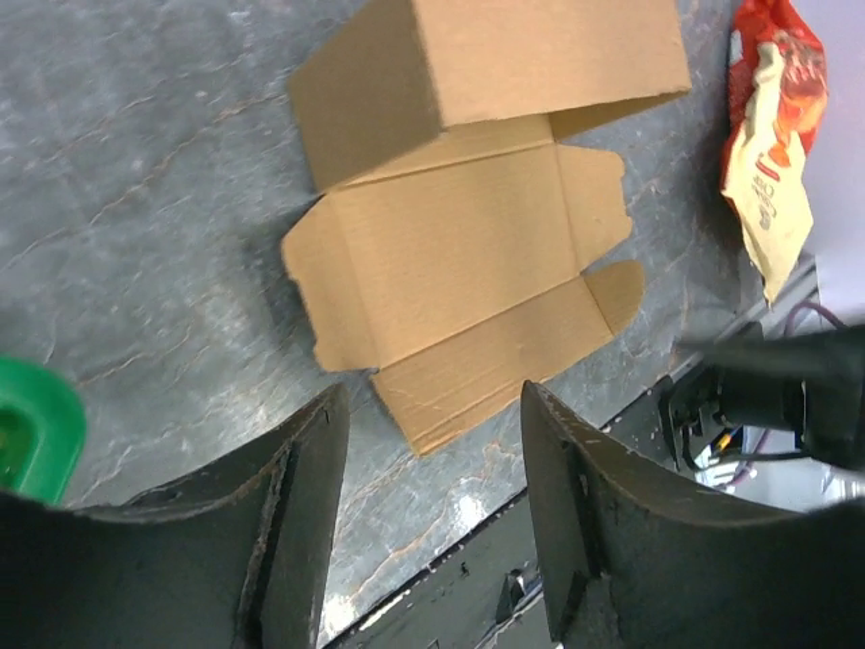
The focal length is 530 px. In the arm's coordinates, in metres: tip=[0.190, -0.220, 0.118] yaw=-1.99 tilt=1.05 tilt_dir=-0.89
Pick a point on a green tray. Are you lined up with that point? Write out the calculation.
Green tray: pixel (43, 425)
Spot straight below the gripper: (281, 374)
Offset right in the image ≈ -0.086 m
Offset up in the image ≈ -0.006 m
Image right, in the arm's axes = (cos(yaw), sin(yaw)) = (cos(-1.99), sin(-1.99)) = (-0.407, -0.913)
Image up, in the arm's axes = (-sin(yaw), cos(yaw)) = (0.913, -0.407)
Move = offset right × image right + offset up × image up = -0.086 × (-0.407, -0.913) + (-0.006) × (0.913, -0.407) = (0.030, 0.081) m
New position = tip + move = (0.190, -0.220) + (0.030, 0.081) = (0.220, -0.139) m
Length of the move = √(0.030² + 0.081²) = 0.086 m
Lined up (within 0.02 m)? 0.086 ≥ 0.02, so no
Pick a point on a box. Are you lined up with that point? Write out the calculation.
Box: pixel (452, 235)
Spot straight below the gripper: (281, 374)
Offset right in the image ≈ 0.098 m
Offset up in the image ≈ 0.071 m
Image right, in the arm's axes = (cos(yaw), sin(yaw)) = (cos(-1.99), sin(-1.99)) = (-0.407, -0.913)
Image up, in the arm's axes = (-sin(yaw), cos(yaw)) = (0.913, -0.407)
Move = offset right × image right + offset up × image up = 0.098 × (-0.407, -0.913) + 0.071 × (0.913, -0.407) = (0.025, -0.118) m
New position = tip + move = (0.190, -0.220) + (0.025, -0.118) = (0.215, -0.338) m
Length of the move = √(0.025² + (-0.118)²) = 0.121 m
Lined up (within 0.02 m)? 0.121 ≥ 0.02, so no
